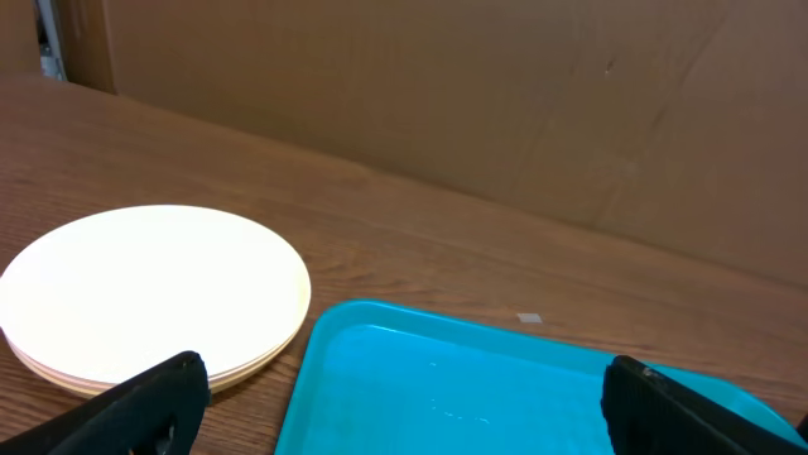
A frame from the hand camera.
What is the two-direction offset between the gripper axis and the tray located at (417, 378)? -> Right: 0.9 cm, down: 15.9 cm
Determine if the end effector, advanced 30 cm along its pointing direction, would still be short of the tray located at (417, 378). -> No
